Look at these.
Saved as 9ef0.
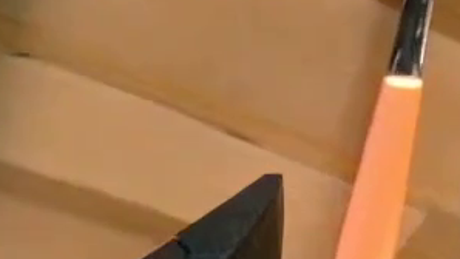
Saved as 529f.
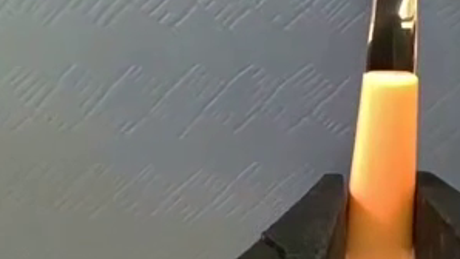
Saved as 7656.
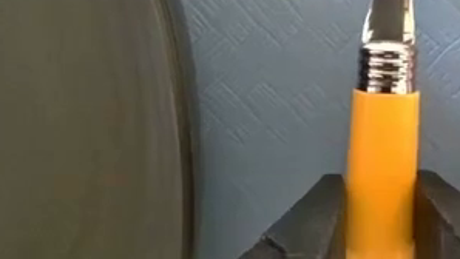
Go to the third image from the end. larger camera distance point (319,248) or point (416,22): Point (319,248).
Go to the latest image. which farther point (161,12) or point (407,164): Point (161,12).
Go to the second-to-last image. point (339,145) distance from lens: 11.3 centimetres.
